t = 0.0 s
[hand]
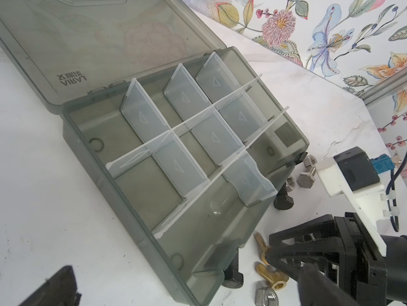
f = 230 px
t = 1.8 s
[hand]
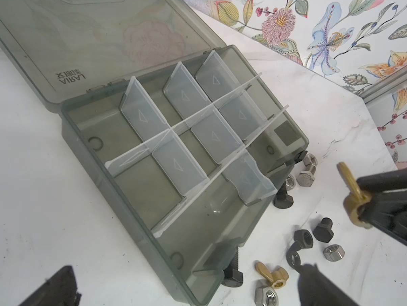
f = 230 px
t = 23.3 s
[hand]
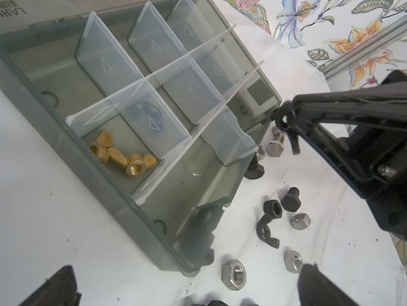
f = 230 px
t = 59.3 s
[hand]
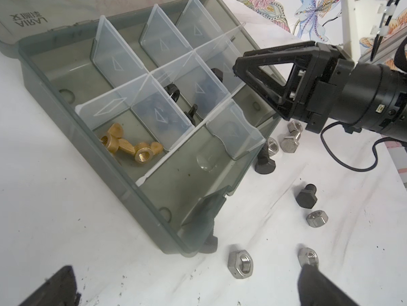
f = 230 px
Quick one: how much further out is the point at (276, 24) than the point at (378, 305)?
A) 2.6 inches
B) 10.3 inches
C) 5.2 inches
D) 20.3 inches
B) 10.3 inches
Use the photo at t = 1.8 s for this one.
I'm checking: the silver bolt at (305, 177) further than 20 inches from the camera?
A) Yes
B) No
B) No
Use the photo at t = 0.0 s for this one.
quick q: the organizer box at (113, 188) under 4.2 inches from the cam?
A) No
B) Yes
A) No
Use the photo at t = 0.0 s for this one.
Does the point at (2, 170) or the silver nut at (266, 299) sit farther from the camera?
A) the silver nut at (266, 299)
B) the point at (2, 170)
A) the silver nut at (266, 299)
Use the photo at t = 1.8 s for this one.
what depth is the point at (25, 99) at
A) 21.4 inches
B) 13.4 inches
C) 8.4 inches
C) 8.4 inches
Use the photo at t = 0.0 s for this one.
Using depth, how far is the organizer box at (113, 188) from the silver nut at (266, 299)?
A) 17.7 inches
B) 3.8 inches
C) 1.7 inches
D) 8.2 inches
D) 8.2 inches
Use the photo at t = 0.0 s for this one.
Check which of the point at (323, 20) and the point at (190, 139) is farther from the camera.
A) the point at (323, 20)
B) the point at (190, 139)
A) the point at (323, 20)
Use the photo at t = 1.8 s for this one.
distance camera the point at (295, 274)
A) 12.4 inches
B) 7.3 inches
A) 12.4 inches
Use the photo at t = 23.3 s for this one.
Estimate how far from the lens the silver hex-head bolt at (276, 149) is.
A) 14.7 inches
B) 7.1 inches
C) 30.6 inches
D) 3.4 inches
A) 14.7 inches
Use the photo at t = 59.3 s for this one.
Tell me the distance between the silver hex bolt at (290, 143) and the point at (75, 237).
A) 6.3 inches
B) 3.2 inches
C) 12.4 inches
C) 12.4 inches
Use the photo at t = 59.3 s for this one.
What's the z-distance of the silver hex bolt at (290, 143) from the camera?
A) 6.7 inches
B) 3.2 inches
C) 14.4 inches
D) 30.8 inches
C) 14.4 inches
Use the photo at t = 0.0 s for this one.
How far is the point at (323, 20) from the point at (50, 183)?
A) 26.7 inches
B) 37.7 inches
A) 26.7 inches
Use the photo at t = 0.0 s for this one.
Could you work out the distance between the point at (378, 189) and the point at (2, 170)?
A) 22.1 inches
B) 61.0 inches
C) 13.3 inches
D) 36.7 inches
C) 13.3 inches
